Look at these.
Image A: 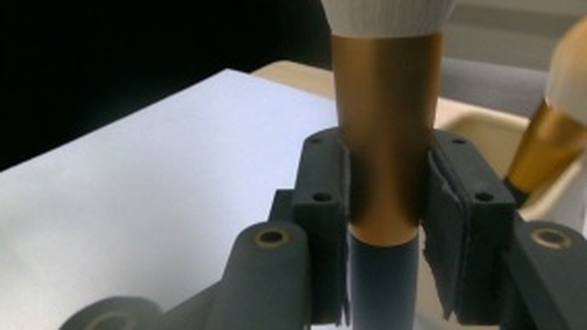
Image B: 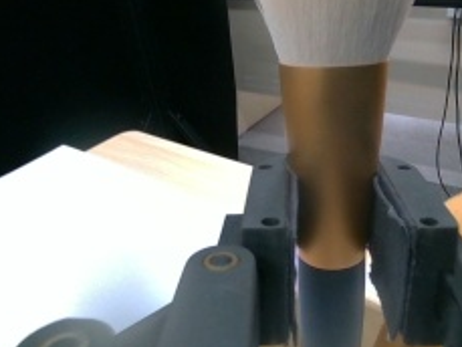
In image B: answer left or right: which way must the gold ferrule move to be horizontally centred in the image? left
